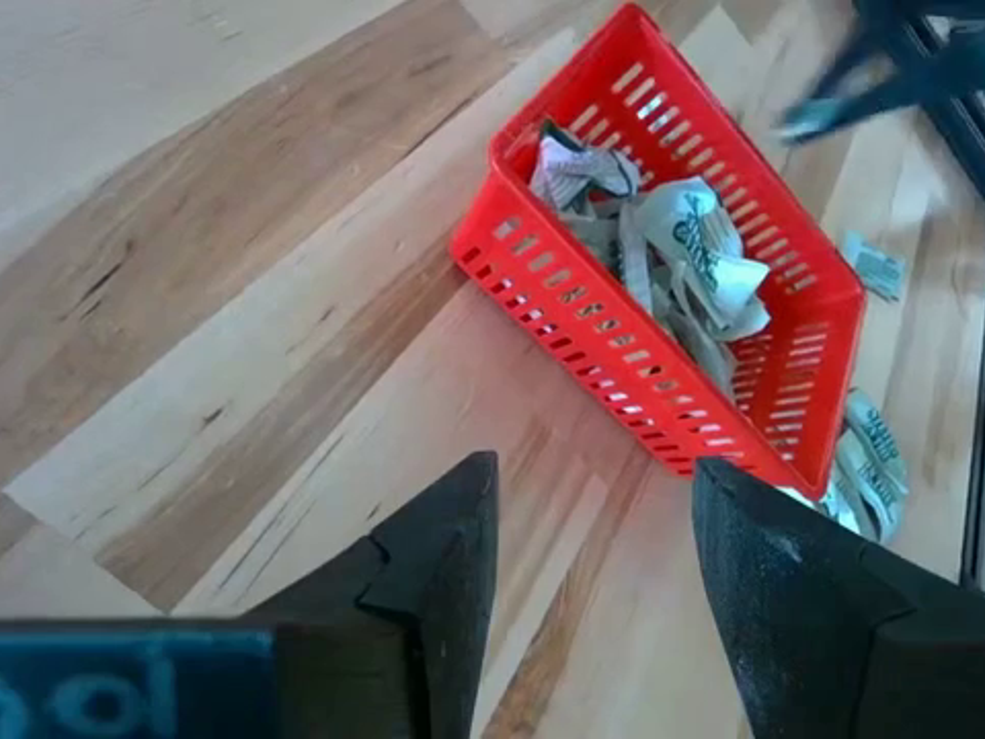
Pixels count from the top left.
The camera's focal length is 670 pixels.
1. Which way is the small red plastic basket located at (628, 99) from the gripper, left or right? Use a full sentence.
To line up with the small red plastic basket located at (628, 99), the gripper must shift right.
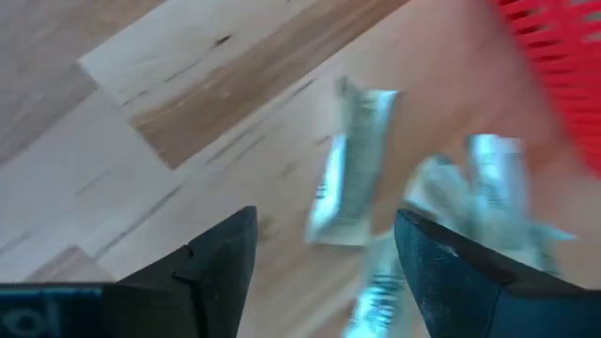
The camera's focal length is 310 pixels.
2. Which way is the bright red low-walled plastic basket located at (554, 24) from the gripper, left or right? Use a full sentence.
To line up with the bright red low-walled plastic basket located at (554, 24), the gripper must shift right.
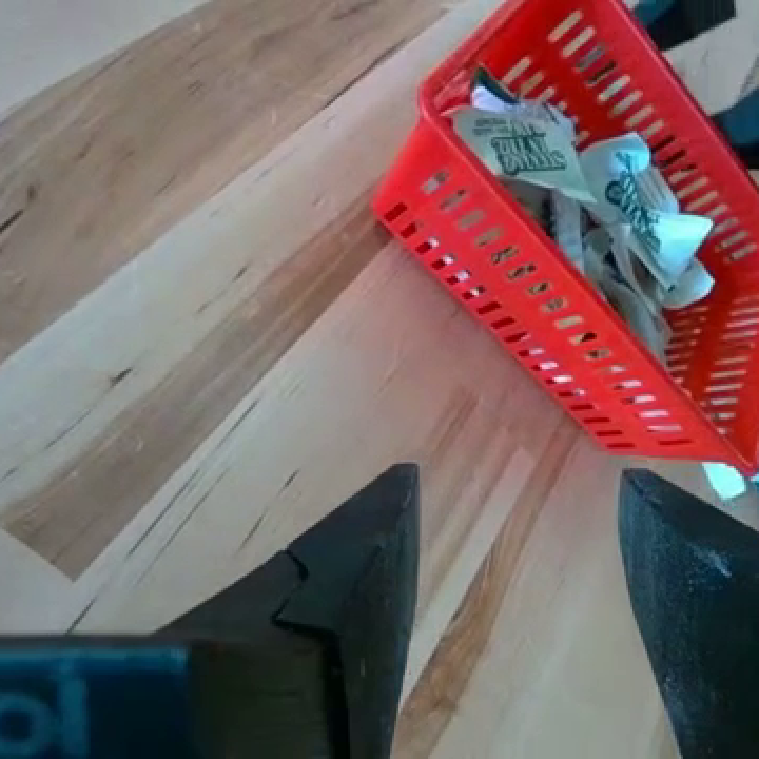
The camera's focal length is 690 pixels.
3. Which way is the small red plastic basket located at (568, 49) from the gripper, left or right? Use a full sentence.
To line up with the small red plastic basket located at (568, 49), the gripper must shift right.
